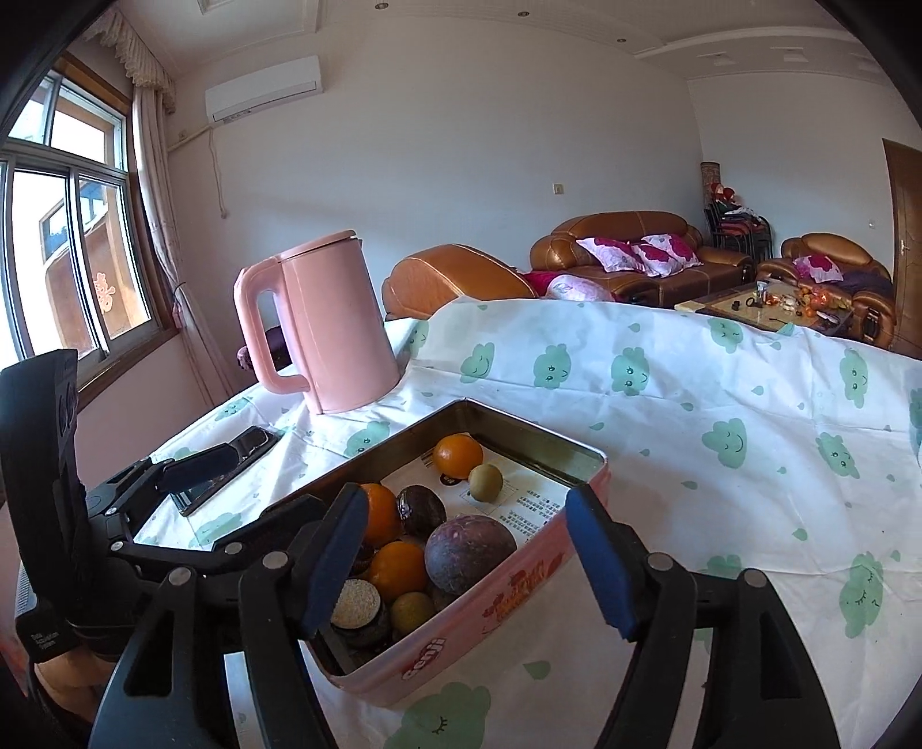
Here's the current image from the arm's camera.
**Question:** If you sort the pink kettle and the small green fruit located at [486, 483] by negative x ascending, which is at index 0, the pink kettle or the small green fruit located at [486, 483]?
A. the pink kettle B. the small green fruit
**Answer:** B

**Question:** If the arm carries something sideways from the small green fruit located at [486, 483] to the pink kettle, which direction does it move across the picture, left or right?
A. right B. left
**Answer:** B

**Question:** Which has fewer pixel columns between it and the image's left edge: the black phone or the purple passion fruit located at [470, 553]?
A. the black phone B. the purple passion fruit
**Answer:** A

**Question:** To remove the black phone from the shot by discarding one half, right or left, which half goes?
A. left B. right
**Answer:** A

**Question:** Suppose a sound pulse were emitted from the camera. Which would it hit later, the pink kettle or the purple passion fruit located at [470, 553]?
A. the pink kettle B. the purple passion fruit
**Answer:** A

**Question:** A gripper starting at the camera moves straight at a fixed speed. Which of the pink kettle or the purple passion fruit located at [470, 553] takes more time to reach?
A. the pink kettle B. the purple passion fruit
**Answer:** A

